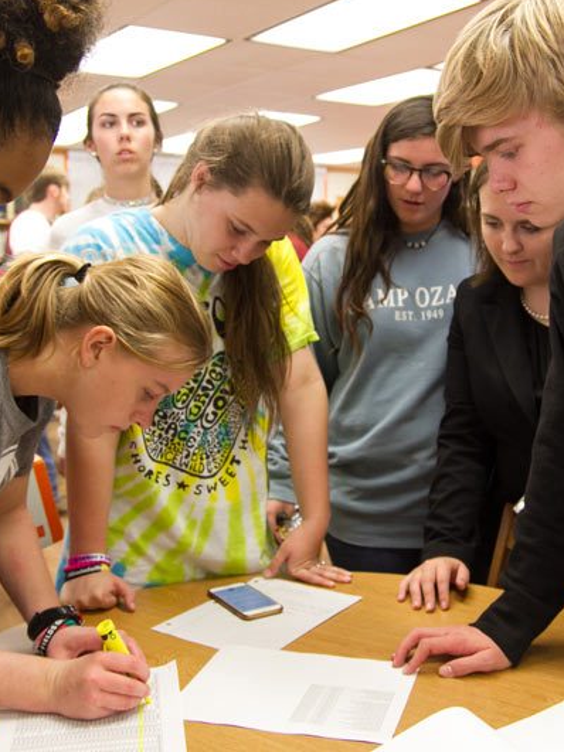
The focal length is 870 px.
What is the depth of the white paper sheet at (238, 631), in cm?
141.4
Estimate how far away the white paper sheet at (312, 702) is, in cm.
116.5
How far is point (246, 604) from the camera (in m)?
1.478
